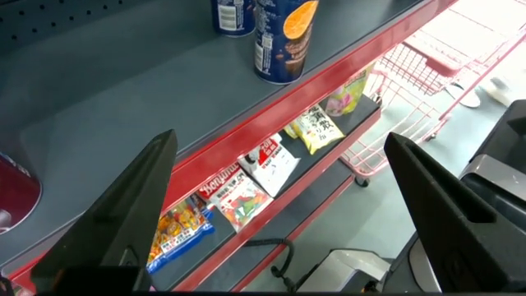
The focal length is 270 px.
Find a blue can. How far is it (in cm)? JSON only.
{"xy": [285, 16], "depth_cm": 28.4}
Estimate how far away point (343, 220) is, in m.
1.251
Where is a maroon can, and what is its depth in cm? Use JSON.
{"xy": [20, 186], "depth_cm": 22.9}
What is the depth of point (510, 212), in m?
0.389
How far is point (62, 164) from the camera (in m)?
0.271
